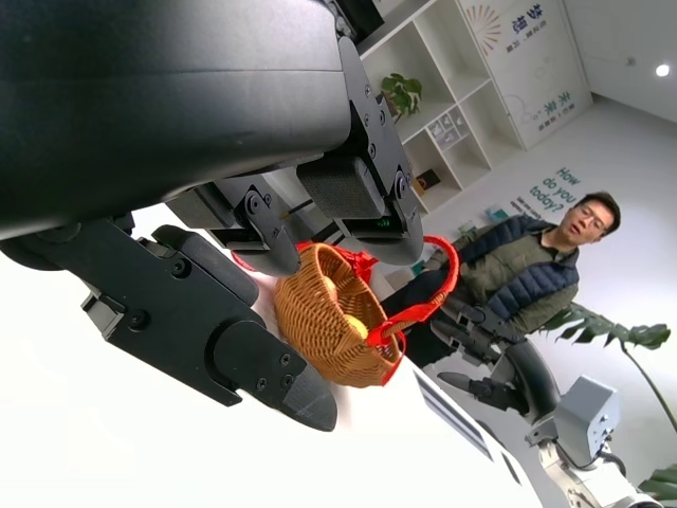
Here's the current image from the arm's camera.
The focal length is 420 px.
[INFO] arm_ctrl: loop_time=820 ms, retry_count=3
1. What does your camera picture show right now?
A black gripper is close to a wicker basket with a red handle on a white surface, while a man in glasses and another robot arm are visible in the background of a tilted room.
2. Guess how far pixel [607, 171] is from the lens.
3.26 meters
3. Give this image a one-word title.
Basket
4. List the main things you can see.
Gripper, wicker basket, man, robot arm, shelves, plants
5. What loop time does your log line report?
The log line reports a loop time of 820 ms.
